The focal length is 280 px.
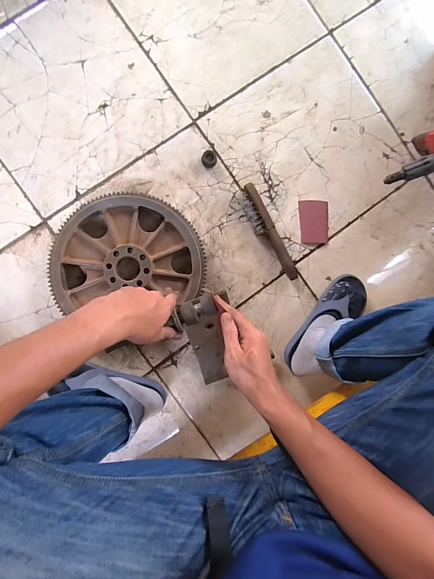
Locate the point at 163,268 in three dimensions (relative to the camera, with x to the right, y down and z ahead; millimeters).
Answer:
(-114, -46, 603)

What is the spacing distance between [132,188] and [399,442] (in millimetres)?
642

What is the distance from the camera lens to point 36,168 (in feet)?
2.019

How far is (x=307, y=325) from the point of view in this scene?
630mm

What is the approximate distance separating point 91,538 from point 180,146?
2.198 ft

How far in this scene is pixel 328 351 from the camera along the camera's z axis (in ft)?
1.575

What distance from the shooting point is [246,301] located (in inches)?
25.80

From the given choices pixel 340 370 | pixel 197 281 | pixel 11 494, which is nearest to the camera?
pixel 11 494

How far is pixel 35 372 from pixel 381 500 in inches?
13.98

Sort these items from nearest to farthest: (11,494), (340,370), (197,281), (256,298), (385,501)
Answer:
(11,494), (385,501), (340,370), (197,281), (256,298)

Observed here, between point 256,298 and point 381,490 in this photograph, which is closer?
point 381,490

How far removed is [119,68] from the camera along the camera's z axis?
2.060 feet

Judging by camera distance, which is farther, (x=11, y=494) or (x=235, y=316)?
(x=235, y=316)

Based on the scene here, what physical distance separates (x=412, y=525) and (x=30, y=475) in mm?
358

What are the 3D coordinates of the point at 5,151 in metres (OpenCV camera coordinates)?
(-0.457, -0.298, 0.609)

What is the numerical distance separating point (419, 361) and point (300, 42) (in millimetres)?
744

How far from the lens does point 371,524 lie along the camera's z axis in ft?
0.936

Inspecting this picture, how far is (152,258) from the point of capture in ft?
1.932

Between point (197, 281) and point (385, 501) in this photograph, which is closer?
point (385, 501)

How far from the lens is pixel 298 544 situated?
0.288 m

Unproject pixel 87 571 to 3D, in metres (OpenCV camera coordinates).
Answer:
(-0.106, 0.232, 0.231)

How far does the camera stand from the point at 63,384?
563 mm

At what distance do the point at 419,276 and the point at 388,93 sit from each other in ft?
1.464
